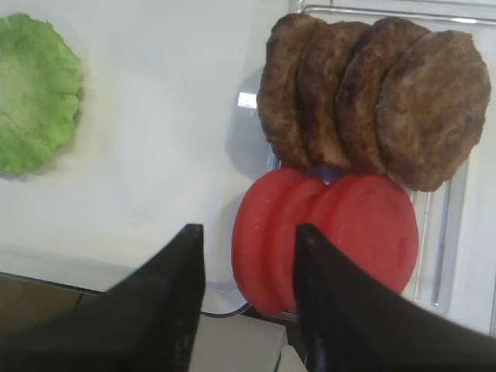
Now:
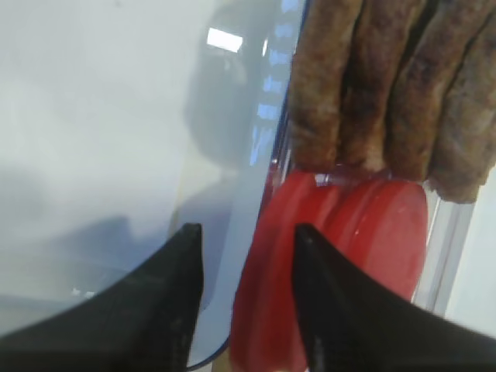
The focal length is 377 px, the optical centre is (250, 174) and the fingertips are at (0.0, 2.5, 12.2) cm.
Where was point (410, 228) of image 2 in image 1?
[386, 211]
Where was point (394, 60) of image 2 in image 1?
[322, 90]
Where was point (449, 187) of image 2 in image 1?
[402, 176]
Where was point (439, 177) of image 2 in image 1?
[392, 169]
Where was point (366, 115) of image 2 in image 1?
[312, 124]
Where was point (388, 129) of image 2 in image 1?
[338, 135]
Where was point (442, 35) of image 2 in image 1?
[354, 71]
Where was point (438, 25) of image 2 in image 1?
[352, 65]
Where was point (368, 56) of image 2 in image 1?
[304, 90]
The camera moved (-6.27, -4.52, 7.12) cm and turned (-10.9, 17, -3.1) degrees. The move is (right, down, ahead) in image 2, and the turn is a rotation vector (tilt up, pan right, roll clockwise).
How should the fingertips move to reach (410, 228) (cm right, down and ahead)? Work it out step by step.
Same point in image 1: (386, 211)
Lens distortion: small
With the camera's turn undone = (386, 211) rotated by (10.9, -17, 3.1) degrees = (268, 142)
Disparity in x = 268 − 410 = -142 px
Pixels from centre = 268 − 250 = 18 px
Depth = (focal length × move right − pixels from centre × move ahead) / disparity = (377 × (-6.27) − 18 × 7.12) / (-142) = (-2363.79 − 128.16) / (-142) = -2491.95 / (-142) = 17.5 cm
Right of the camera = (x − centre x) × depth / focal length = (410 − 250) × 17.5 / 377 = 7.4 cm
Down from the camera = (y − centre y) × depth / focal length = (228 − 174) × 17.5 / 377 = 2.5 cm
From the fingertips = (right, down, depth) − fingertips = (7.4, 2.5, 17.5) − (0.0, 2.5, 12.2) = (7.4, 0.0, 5.3) cm
Is that point where the fingertips would close? no
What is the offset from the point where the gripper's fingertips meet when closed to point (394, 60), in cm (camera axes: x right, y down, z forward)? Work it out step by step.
Same point in image 1: (322, 90)
Lens distortion: small
With the camera's turn undone = (322, 90) rotated by (10.9, -17, 3.1) degrees = (216, 13)
Disparity in x = 216 − 394 = -178 px
Pixels from centre = 216 − 250 = -34 px
Depth = (focal length × move right − pixels from centre × move ahead) / disparity = (377 × (-6.27) − (-34) × 7.12) / (-178) = (-2363.79 − (-242.08)) / (-178) = -2121.71 / (-178) = 11.9 cm
Right of the camera = (x − centre x) × depth / focal length = (394 − 250) × 11.9 / 377 = 4.5 cm
Down from the camera = (y − centre y) × depth / focal length = (60 − 174) × 11.9 / 377 = -3.6 cm
From the fingertips = (right, down, depth) − fingertips = (4.5, -3.6, 11.9) − (0.0, 2.5, 12.2) = (4.5, -6.1, -0.3) cm
Is that point where the fingertips would close? no
